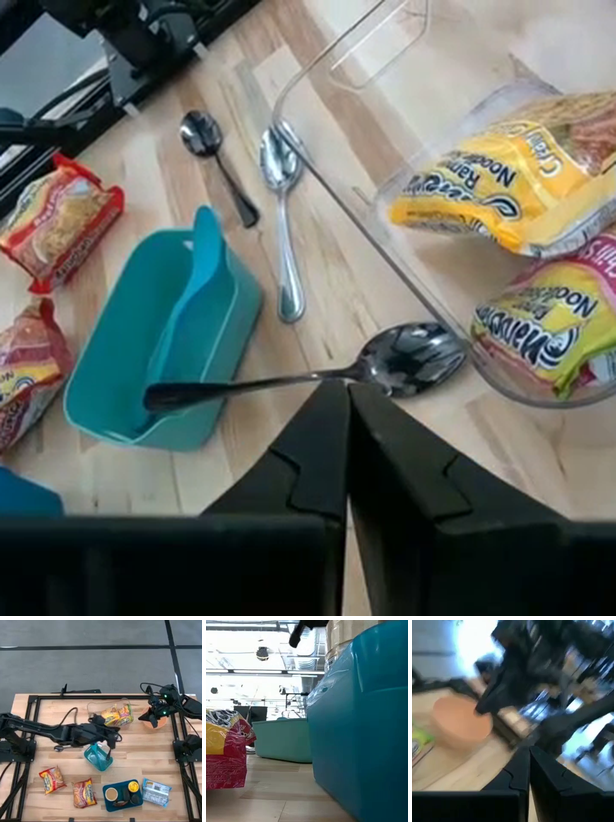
[request] Of the spoon located at x=414, y=356 and the spot at x=28, y=353, which one is farther from the camera? Tell me briefly.
[reply] The spot at x=28, y=353 is further.
[request] Estimate depth: the packets located at x=570, y=155. Tell me briefly.
[reply] It's about 24.2 centimetres away.
[request] how far away is the teal bin located at x=168, y=334 from the camera in this shot
Tell me briefly.
[reply] Its depth is about 42.1 centimetres.
